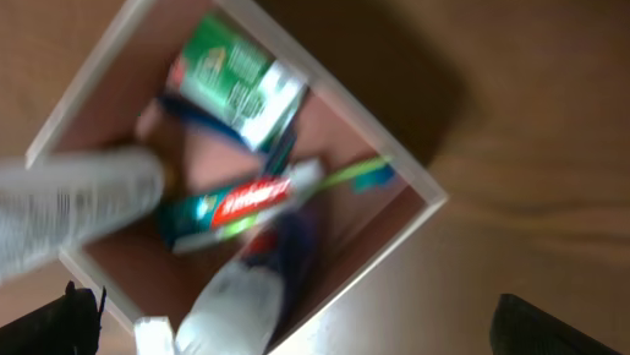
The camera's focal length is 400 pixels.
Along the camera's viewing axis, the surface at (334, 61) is 287 mm out.
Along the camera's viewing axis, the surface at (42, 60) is 327 mm out.
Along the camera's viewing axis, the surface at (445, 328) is 305 mm out.
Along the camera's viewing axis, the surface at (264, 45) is 291 mm out.
